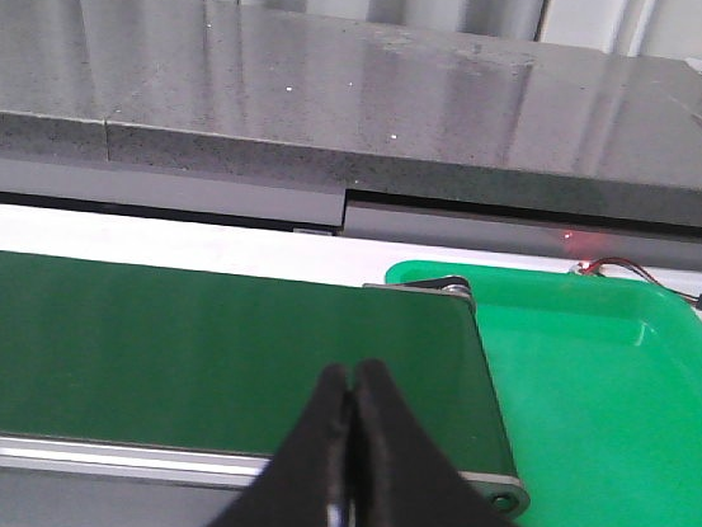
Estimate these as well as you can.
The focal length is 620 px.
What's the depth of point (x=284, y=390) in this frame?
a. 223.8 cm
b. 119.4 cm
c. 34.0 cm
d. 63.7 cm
c. 34.0 cm
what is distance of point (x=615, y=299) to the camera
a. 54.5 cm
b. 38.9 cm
a. 54.5 cm
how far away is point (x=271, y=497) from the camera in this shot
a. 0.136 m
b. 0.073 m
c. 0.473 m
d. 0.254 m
b. 0.073 m
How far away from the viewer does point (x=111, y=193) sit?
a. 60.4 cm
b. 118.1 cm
a. 60.4 cm
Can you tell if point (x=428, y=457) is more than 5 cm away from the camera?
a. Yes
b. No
a. Yes
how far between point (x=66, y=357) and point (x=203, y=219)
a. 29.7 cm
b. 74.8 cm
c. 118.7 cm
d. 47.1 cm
a. 29.7 cm
